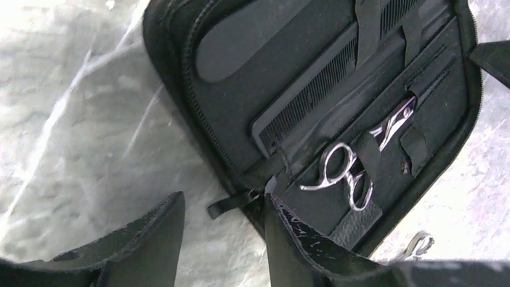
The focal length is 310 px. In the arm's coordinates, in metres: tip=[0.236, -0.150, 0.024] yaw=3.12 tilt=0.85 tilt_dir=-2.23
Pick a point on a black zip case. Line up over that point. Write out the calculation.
Black zip case: pixel (292, 65)
Going straight down, the gripper lands at: (209, 191)
Gap right in the image ≈ 0.045 m
Gap up in the image ≈ 0.064 m
Image right, in the arm's axes = (cos(yaw), sin(yaw)) = (cos(3.12), sin(3.12)) = (-1.000, 0.022)
Image up, in the arm's axes = (-sin(yaw), cos(yaw)) = (-0.022, -1.000)
Move = gap right × image right + gap up × image up = 0.045 × (-1.000, 0.022) + 0.064 × (-0.022, -1.000) = (-0.046, -0.063) m
Target = tip + move = (0.236, -0.150) + (-0.046, -0.063) = (0.190, -0.213) m
Distance to move = √((-0.046)² + (-0.063)²) = 0.078 m
Already lined up (within 0.02 m)? 0.078 ≥ 0.02, so no
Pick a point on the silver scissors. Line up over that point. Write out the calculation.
Silver scissors: pixel (392, 123)
Going straight down, the gripper lands at: (209, 191)
Gap right in the image ≈ 0.133 m
Gap up in the image ≈ 0.030 m
Image right, in the arm's axes = (cos(yaw), sin(yaw)) = (cos(3.12), sin(3.12)) = (-1.000, 0.022)
Image up, in the arm's axes = (-sin(yaw), cos(yaw)) = (-0.022, -1.000)
Move = gap right × image right + gap up × image up = 0.133 × (-1.000, 0.022) + 0.030 × (-0.022, -1.000) = (-0.134, -0.027) m
Target = tip + move = (0.236, -0.150) + (-0.134, -0.027) = (0.102, -0.177) m
Distance to move = √((-0.134)² + (-0.027)²) = 0.137 m
Already lined up (within 0.02 m)? 0.137 ≥ 0.02, so no
